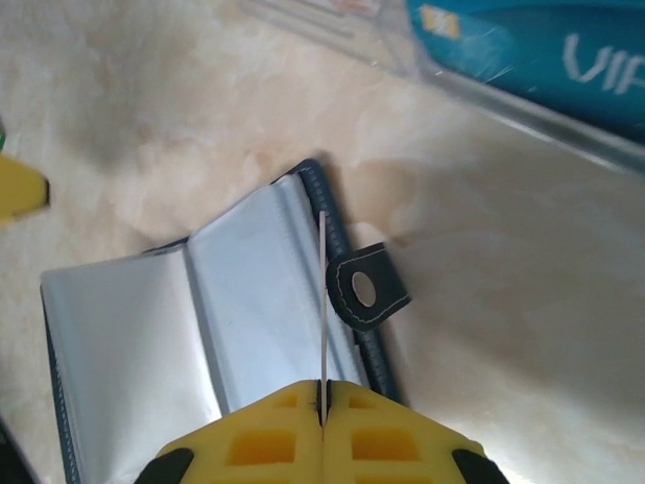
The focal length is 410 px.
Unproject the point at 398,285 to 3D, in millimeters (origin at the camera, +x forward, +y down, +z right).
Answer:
(139, 15, 26)

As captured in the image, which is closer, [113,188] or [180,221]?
[180,221]

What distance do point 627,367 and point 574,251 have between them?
33mm

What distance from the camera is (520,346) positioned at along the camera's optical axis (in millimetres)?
121

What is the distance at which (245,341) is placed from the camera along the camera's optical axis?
175mm

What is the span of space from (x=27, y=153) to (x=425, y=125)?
32.1 cm

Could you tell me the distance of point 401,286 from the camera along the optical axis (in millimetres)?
140

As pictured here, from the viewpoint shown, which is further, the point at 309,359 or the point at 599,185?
the point at 309,359

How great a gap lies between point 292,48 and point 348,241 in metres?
0.09

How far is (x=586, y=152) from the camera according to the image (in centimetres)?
11.2

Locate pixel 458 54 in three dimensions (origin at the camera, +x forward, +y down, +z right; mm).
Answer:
(112, -51, 37)

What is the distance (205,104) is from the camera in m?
0.20

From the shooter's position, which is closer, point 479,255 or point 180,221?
point 479,255

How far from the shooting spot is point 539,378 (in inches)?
4.62

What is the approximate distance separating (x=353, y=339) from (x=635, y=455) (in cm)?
8.5

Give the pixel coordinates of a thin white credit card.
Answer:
(323, 297)

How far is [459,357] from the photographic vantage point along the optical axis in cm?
13.0

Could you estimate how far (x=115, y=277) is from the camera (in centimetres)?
17.2
